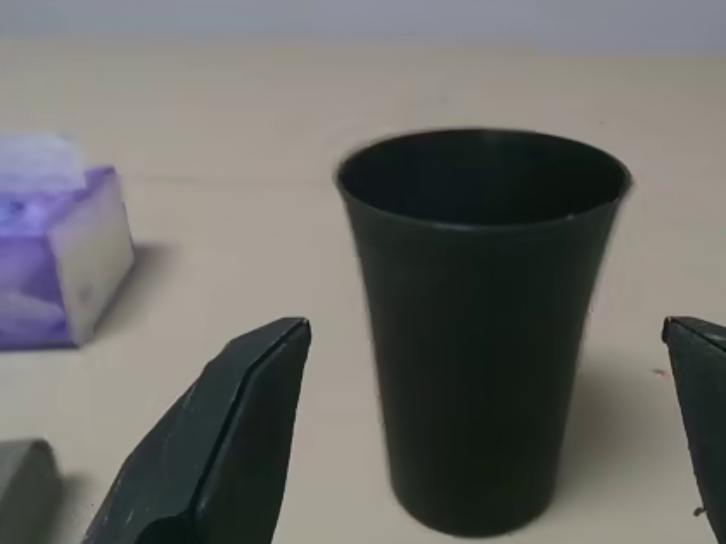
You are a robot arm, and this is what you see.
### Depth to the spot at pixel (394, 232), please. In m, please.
0.169 m

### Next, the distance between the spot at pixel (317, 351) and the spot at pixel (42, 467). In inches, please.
4.9 in

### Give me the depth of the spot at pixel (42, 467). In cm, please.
23.9 cm

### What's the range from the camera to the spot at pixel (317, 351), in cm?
32.3 cm

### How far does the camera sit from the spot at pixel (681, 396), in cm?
11.2 cm

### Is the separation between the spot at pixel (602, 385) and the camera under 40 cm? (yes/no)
Yes

